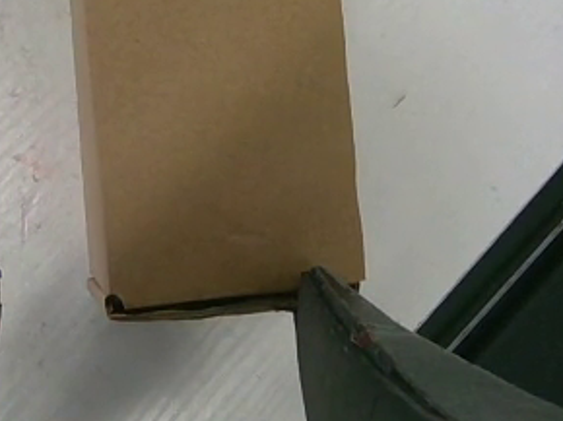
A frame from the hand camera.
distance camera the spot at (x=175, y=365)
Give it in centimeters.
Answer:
approx. 23.5 centimetres
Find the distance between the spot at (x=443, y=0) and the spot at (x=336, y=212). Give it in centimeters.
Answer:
approx. 13.6 centimetres
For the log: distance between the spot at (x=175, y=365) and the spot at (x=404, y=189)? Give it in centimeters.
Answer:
approx. 9.4 centimetres
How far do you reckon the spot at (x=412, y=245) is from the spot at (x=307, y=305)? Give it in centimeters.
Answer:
approx. 12.9 centimetres
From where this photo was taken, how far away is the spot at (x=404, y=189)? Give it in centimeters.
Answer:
approx. 25.8 centimetres
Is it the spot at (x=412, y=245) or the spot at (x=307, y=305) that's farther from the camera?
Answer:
the spot at (x=412, y=245)
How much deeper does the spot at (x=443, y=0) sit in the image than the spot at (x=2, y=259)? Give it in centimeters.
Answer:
approx. 4.4 centimetres
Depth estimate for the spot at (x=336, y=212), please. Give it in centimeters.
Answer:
approx. 15.7 centimetres
